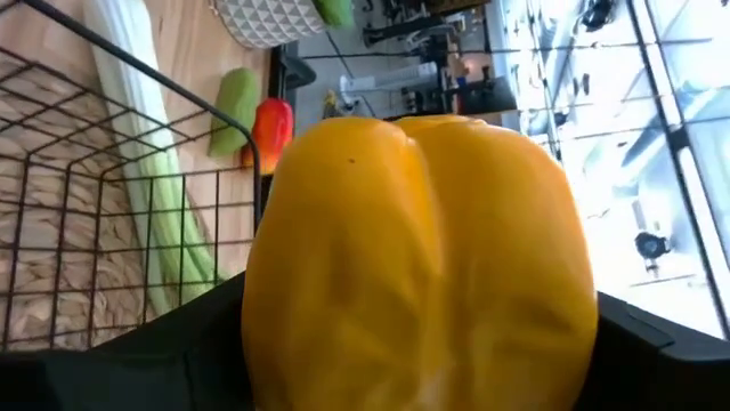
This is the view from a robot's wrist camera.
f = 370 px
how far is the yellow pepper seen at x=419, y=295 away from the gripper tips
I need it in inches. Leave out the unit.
1.8

